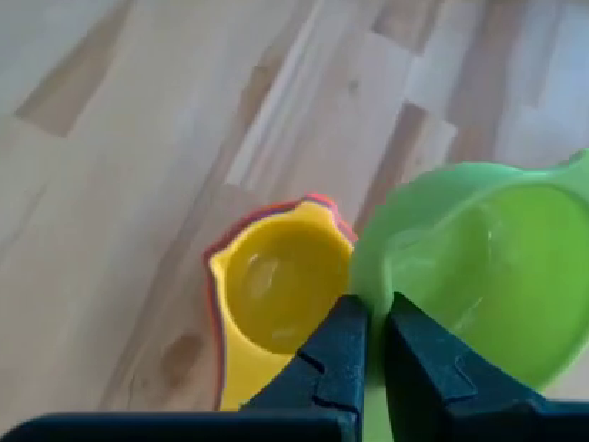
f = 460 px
estimated 3D distance, the yellow cup @ column 275, row 284 to the green cup @ column 504, row 270: 14.0 centimeters
the point at column 371, row 29 depth value: 34.4 centimeters
closer to viewer the yellow cup @ column 275, row 284 vs the green cup @ column 504, row 270: the green cup
